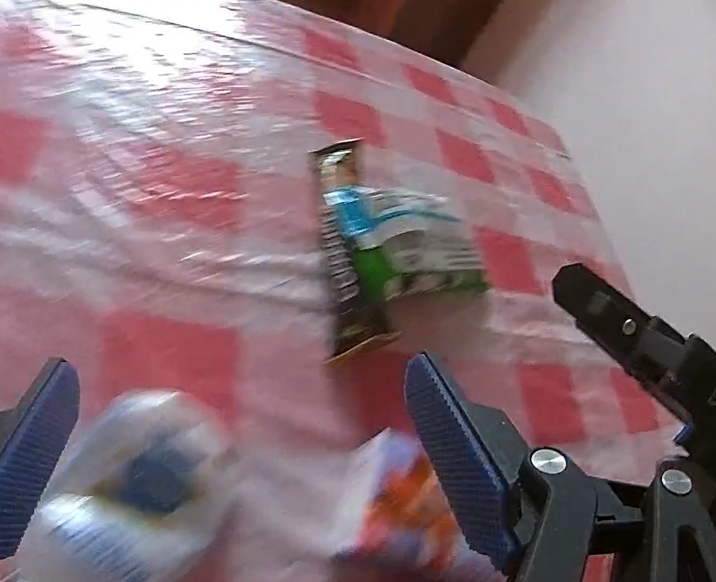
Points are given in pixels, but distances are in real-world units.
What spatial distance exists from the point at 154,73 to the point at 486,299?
26.6cm

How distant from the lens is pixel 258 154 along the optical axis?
289mm

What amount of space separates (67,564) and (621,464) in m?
0.327

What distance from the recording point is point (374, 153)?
1.149ft

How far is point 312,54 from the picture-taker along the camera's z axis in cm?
40.0

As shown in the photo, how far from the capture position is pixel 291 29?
41.2 centimetres

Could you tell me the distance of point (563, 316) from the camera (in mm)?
351

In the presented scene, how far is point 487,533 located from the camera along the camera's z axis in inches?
3.07

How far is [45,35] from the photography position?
259 mm

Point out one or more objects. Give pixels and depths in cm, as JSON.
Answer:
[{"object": "green-and-white packet", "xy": [419, 245], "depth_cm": 25.7}, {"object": "crumpled white-and-blue wrapper", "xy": [120, 520], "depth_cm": 13.4}, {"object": "purple-and-orange carton", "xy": [403, 512], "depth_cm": 17.6}, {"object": "dark snack wrapper", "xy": [342, 256], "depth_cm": 25.0}, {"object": "red-and-white checked plastic cover", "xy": [169, 221], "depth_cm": 22.9}]

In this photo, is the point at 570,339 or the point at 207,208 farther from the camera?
the point at 570,339

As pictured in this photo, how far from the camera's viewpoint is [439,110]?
17.52 inches

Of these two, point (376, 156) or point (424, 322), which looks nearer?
point (424, 322)

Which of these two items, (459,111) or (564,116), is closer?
(459,111)

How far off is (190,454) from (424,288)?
0.151m

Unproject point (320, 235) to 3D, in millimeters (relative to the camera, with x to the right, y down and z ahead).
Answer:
(-21, -31, 274)

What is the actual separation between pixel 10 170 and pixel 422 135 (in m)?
0.315

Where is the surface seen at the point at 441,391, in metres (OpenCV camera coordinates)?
(0.019, 0.022, 0.104)
